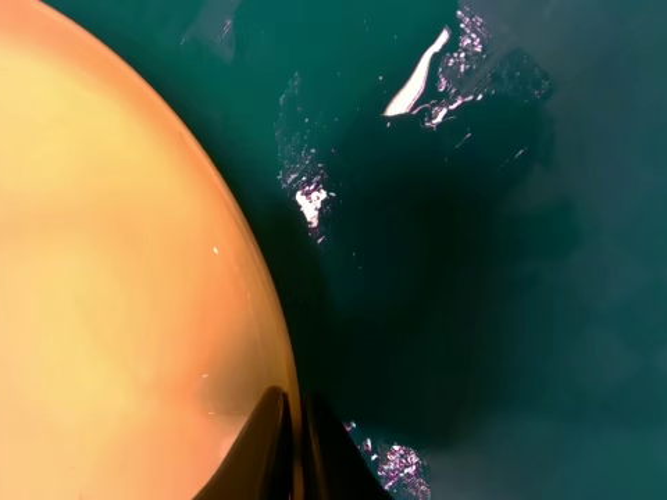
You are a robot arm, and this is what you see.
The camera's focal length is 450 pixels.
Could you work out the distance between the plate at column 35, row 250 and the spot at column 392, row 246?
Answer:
8.2 cm
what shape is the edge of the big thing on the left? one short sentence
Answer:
Its edge is a smooth curve, like part of a circle.
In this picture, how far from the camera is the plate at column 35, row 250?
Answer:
10.0 cm
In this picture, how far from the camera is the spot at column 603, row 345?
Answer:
9.4 cm
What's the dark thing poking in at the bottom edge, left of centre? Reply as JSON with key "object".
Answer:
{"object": "gripper fingertips"}
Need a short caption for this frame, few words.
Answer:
Gripper at the rim of an orange dish
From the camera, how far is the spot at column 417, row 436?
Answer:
10.1 cm
